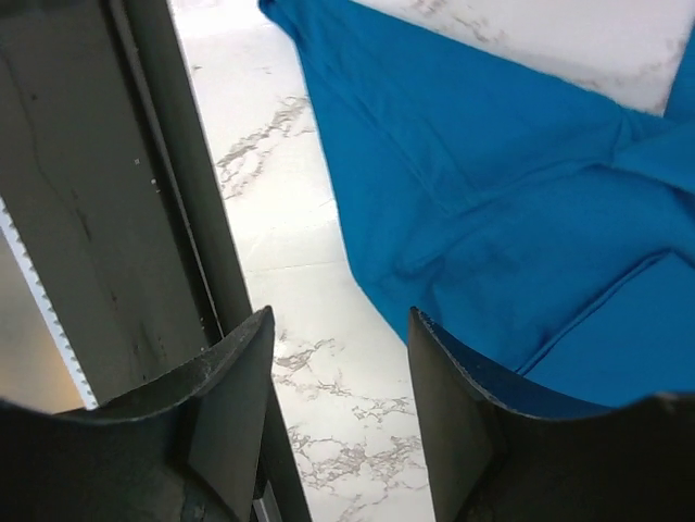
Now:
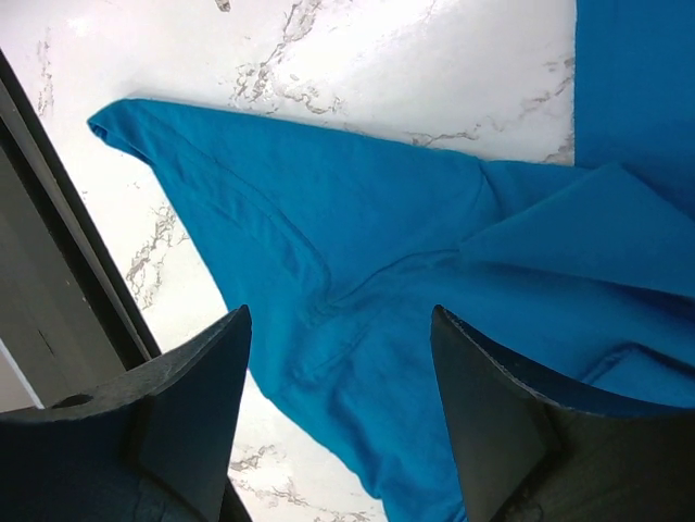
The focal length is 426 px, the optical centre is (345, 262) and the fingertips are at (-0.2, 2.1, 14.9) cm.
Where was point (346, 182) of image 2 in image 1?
[496, 102]
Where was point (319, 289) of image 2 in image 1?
[452, 189]
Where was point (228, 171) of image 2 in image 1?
[387, 73]
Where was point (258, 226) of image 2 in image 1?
[402, 128]
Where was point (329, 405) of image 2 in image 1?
[423, 292]
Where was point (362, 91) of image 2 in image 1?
[525, 31]
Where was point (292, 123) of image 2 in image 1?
[459, 43]
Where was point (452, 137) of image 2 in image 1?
[583, 83]
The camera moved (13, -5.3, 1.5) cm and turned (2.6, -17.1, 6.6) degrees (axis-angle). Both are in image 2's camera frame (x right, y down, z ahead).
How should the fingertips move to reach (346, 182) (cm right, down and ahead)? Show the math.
In image 1: (496, 102)
Lens distortion: small
With the camera's turn undone = (496, 102) rotated by (-2.6, 17.1, -6.6) degrees = (633, 73)
Disparity in x = 633 - 346 = 287 px
Pixels from centre = 633 - 345 = 288 px
Depth = (focal length · move right - pixels from centre · move ahead) / disparity = (426 · 13 - 288 · 1.5) / 287 = (5538 - 432) / 287 = 5106 / 287 = 17.8 cm
Right of the camera = (x - centre x) · depth / focal length = (346 - 345) · 17.8 / 426 = 0.0 cm
Down from the camera = (y - centre y) · depth / focal length = (182 - 262) · 17.8 / 426 = -3.3 cm
From the fingertips = (right, down, depth) - fingertips = (0.0, -3.3, 17.8) - (-0.2, 2.1, 14.9) = (0.2, -5.4, 2.9) cm
Is that point where the fingertips would close? no
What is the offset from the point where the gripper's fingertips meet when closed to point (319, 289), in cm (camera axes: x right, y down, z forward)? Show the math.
In image 1: (452, 189)
Lens distortion: small
With the camera's turn undone = (452, 189) rotated by (-2.6, 17.1, -6.6) degrees = (591, 180)
Disparity in x = 591 - 319 = 272 px
Pixels from centre = 591 - 345 = 246 px
Depth = (focal length · move right - pixels from centre · move ahead) / disparity = (426 · 13 - 246 · 1.5) / 272 = (5538 - 369) / 272 = 5169 / 272 = 19.0 cm
Right of the camera = (x - centre x) · depth / focal length = (319 - 345) · 19.0 / 426 = -1.2 cm
Down from the camera = (y - centre y) · depth / focal length = (289 - 262) · 19.0 / 426 = 1.2 cm
From the fingertips = (right, down, depth) - fingertips = (-1.2, 1.2, 19.0) - (-0.2, 2.1, 14.9) = (-1.0, -0.9, 4.1) cm
Is that point where the fingertips would close? no
